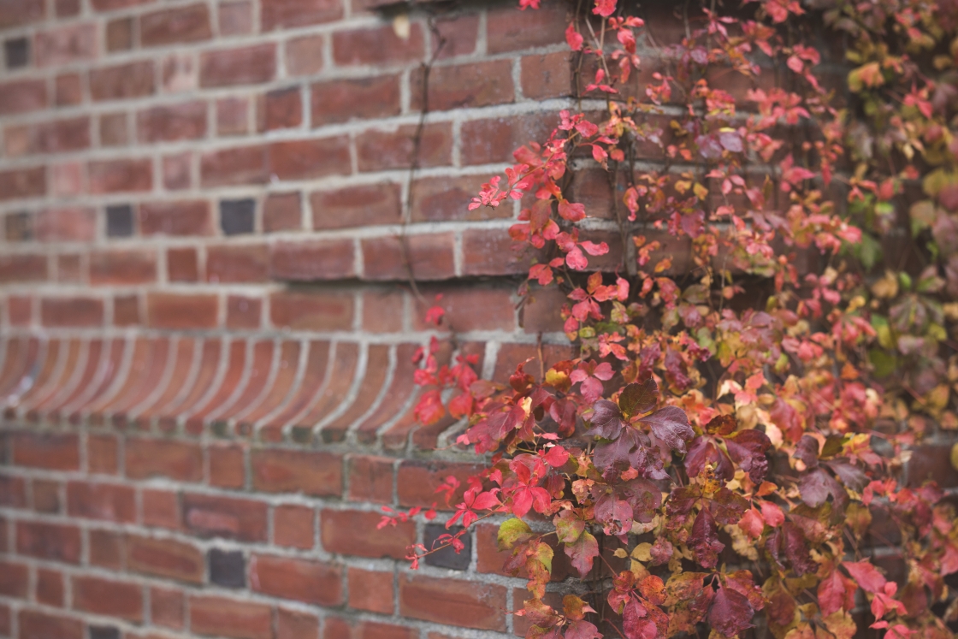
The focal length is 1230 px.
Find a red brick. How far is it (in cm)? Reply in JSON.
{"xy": [453, 601], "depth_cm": 191.3}
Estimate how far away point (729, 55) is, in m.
1.944
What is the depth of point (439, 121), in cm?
199.0
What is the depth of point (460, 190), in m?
1.972
